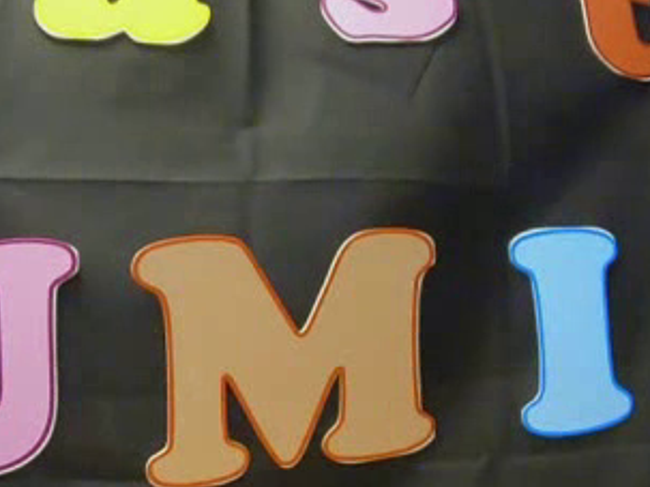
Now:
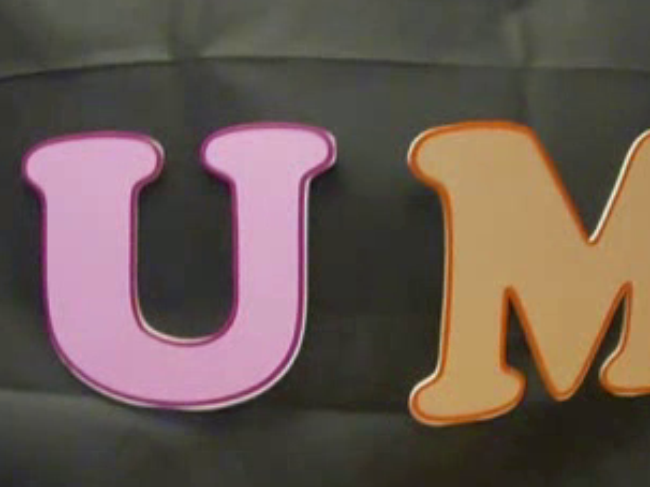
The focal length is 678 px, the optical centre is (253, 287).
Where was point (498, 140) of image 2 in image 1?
[212, 251]
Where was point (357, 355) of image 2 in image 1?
[105, 432]
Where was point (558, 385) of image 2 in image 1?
[282, 455]
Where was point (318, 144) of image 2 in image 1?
[64, 256]
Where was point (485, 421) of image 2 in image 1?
out of view
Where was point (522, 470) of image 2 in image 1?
out of view
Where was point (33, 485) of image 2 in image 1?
out of view
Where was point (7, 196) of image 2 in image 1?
out of view
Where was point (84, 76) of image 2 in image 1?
out of view
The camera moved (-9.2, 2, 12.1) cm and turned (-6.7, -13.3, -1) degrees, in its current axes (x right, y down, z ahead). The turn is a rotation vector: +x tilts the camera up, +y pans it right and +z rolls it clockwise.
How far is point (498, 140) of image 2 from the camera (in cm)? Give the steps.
In image 1: (212, 251)
Lens distortion: too large to triangulate
Depth by eye: about 53.9 cm
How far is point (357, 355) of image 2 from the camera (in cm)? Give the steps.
In image 1: (105, 432)
Lens distortion: too large to triangulate
Depth by eye: about 61.1 cm
